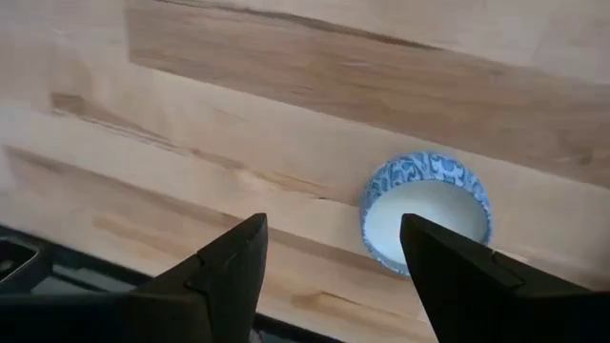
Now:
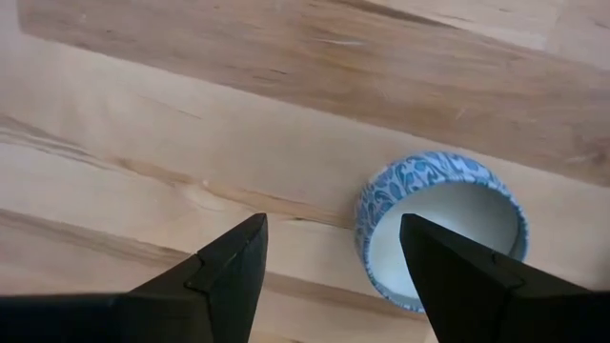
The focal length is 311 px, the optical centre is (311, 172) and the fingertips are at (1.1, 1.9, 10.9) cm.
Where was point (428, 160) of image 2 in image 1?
[414, 161]
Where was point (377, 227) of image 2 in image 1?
[370, 211]
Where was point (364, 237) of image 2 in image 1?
[358, 215]
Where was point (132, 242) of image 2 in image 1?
[202, 208]
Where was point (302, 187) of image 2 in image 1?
[323, 174]
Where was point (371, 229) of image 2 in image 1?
[365, 211]
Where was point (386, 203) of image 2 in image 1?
[377, 193]
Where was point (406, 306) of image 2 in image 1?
[395, 269]
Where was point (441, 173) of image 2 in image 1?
[419, 173]
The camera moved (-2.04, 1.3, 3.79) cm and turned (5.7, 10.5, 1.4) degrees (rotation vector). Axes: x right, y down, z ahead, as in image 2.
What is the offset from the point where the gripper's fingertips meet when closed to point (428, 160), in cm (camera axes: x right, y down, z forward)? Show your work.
Same point in image 1: (414, 161)
Lens distortion: small
Without the rotation = (414, 161) rotated by (-5.7, -10.5, -1.4) degrees = (354, 190)
Parallax in x = 354 - 428 = -74 px
Pixels from centre = 354 - 311 = 43 px
Depth = (focal length * move right - pixels from centre * move ahead) / parallax = (311 * (-2.04) - 43 * 3.79) / (-74) = (-634.44 - 162.97) / (-74) = -797.41 / (-74) = 10.8 cm
Right of the camera = (x - centre x) * depth / focal length = (428 - 311) * 10.8 / 311 = 4.1 cm
Down from the camera = (y - centre y) * depth / focal length = (160 - 172) * 10.8 / 311 = -0.4 cm
From the fingertips = (right, down, depth) - fingertips = (4.1, -0.4, 10.8) - (1.1, 1.9, 10.9) = (3.0, -2.3, -0.1) cm
Would the fingertips close on that exact spot? no
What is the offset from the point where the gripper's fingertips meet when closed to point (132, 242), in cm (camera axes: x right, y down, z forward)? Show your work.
Same point in image 1: (202, 208)
Lens distortion: small
Without the rotation = (202, 208) rotated by (-5.7, -10.5, -1.4) degrees = (131, 248)
Parallax in y = 248 - 242 = 6 px, too small to triangulate
Depth: about 16.1 cm
Right of the camera: about -9.4 cm
Down from the camera: about 3.7 cm
From the fingertips = (right, down, depth) - fingertips = (-9.4, 3.7, 16.1) - (1.1, 1.9, 10.9) = (-10.5, 1.8, 5.2) cm
Would the fingertips close on that exact spot? no
